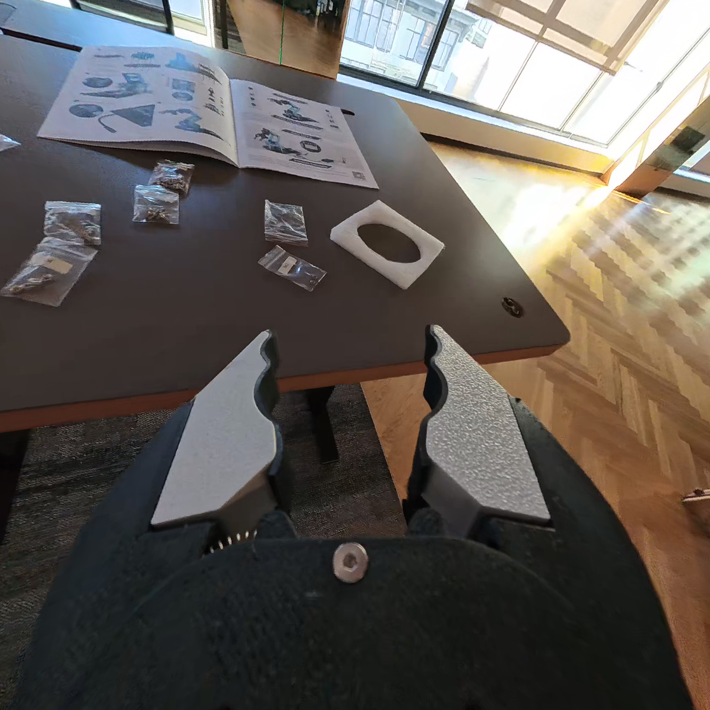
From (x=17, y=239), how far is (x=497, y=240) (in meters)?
0.584

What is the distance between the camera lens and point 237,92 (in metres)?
0.509

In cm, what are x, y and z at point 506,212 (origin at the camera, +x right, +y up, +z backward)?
(160.7, 151.7, -316.1)

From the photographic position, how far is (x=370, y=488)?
1.255 m

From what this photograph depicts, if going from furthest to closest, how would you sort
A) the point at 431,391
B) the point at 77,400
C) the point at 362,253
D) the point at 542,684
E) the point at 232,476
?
the point at 362,253 → the point at 77,400 → the point at 431,391 → the point at 232,476 → the point at 542,684

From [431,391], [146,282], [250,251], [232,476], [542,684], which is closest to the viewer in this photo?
[542,684]

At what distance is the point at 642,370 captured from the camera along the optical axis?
2301 millimetres

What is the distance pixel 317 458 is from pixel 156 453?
4.137ft

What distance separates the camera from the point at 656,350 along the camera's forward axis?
2525 mm

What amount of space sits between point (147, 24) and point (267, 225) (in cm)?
239.5

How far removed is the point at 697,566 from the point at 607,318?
5.946ft

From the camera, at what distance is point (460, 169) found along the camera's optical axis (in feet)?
11.237

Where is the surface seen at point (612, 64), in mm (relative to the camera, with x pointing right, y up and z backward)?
(3164, 3568, -3654)

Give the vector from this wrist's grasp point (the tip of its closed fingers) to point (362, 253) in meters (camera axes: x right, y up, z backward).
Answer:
(0.010, 0.111, -0.211)

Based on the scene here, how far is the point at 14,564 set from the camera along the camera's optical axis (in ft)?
2.817

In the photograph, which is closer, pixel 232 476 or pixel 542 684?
pixel 542 684

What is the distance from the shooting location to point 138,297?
10.10 inches

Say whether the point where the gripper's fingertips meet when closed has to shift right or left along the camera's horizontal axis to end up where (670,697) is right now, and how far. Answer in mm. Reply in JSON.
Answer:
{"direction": "right", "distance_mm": 44}

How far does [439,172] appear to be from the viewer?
1.899ft

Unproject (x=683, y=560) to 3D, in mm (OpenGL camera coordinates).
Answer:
(1672, -1043, -1516)

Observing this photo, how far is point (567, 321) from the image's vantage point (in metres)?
2.371

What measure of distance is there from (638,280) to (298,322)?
170.08 inches

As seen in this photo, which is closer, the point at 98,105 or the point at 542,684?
the point at 542,684

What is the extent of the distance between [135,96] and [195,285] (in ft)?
1.130

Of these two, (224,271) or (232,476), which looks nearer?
(232,476)

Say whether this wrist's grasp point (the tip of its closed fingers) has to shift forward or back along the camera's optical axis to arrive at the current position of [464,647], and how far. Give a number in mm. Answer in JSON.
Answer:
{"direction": "back", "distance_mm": 112}

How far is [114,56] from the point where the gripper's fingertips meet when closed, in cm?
64.9
